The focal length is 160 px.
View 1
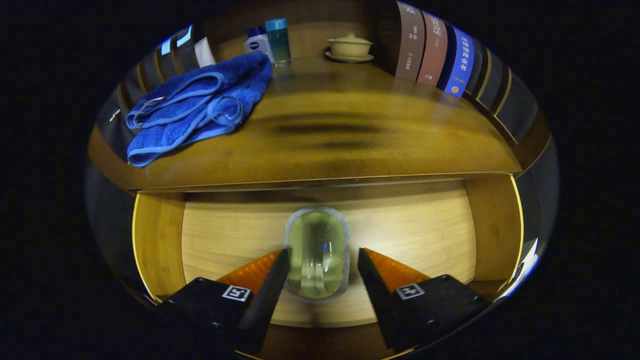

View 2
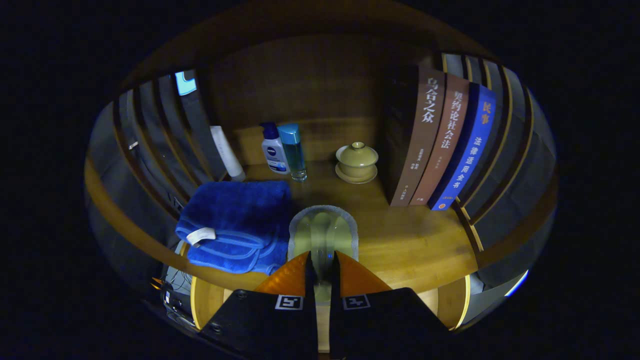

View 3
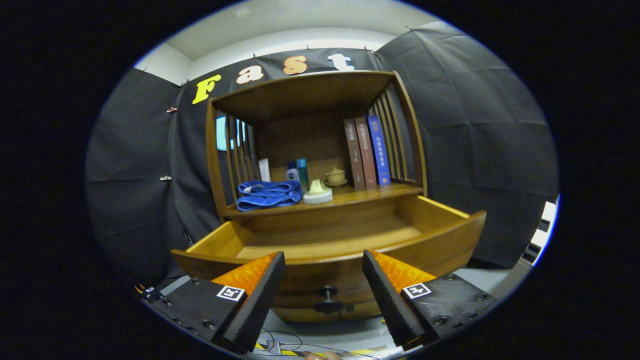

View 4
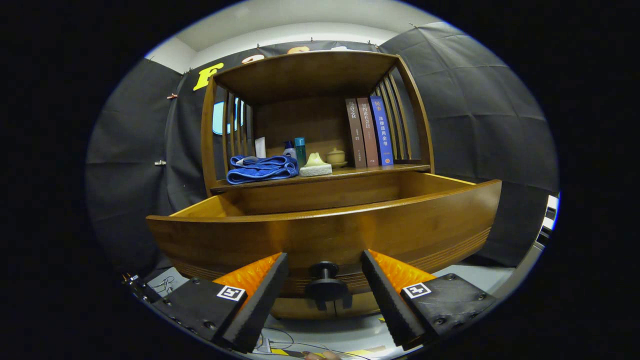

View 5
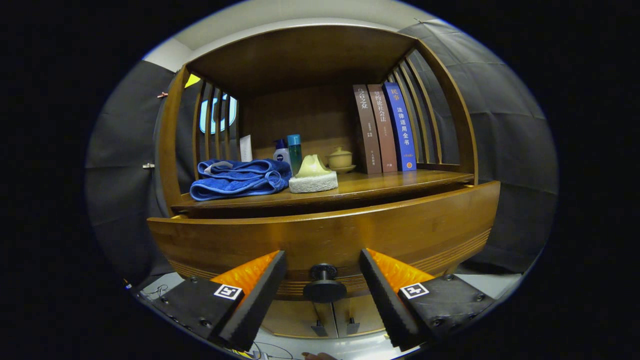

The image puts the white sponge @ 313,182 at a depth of 225 mm.
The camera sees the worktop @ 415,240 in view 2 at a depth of 223 mm.
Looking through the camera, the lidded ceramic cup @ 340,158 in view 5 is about 432 mm away.
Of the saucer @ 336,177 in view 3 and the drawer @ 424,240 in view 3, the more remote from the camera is the saucer.
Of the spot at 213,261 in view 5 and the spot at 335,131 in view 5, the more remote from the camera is the spot at 335,131 in view 5.
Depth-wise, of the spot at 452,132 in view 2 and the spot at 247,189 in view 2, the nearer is the spot at 452,132 in view 2.
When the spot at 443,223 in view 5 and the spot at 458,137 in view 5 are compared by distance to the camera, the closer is the spot at 443,223 in view 5.
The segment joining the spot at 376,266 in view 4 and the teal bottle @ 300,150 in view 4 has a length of 542 mm.
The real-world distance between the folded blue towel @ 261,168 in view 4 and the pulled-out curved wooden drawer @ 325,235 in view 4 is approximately 306 mm.
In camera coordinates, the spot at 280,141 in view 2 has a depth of 309 mm.
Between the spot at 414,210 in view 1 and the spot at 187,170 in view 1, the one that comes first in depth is the spot at 187,170 in view 1.
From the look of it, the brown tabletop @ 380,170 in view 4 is 329 mm from the camera.
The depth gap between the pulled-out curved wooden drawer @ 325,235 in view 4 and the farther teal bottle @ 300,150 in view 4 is 449 mm.
